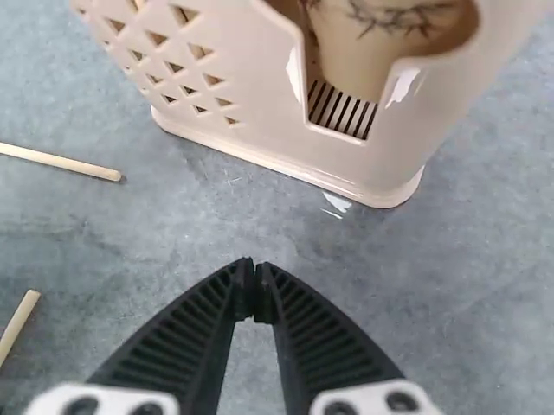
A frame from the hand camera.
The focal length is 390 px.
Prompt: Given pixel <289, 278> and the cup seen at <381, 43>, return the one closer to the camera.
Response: cup seen at <381, 43>

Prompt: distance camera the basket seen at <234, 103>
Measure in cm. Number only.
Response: 15.2

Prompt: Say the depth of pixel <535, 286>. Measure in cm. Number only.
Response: 17.9

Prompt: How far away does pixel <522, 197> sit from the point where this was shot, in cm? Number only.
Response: 19.1

